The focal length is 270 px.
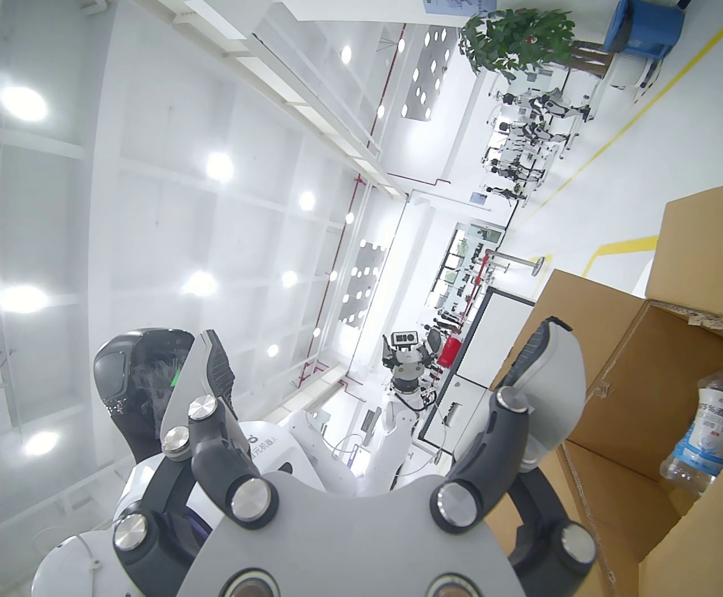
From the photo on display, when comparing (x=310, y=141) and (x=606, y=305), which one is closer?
(x=606, y=305)

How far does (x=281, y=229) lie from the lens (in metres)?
5.039

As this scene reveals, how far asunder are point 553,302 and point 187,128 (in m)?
4.407

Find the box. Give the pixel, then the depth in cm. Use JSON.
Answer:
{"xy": [592, 362], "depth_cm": 37.3}

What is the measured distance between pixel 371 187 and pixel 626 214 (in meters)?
5.503

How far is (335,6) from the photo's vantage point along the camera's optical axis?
277.9cm

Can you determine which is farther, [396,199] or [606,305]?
[396,199]

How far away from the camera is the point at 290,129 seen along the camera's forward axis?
14.906 ft

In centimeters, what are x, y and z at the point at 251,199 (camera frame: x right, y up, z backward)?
(-172.7, 160.2, -434.6)

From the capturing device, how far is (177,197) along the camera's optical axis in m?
3.513

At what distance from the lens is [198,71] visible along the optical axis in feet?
10.457

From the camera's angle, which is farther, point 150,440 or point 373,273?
point 373,273

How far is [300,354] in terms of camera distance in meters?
6.714

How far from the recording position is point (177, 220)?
3.607 m

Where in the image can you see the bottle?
(701, 429)

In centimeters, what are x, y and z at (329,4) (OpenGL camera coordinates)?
(-32.3, 326.8, -276.6)

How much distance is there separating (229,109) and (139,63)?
3.665 ft

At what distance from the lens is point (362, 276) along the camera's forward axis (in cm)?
726.7

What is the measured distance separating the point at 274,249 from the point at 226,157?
1691mm
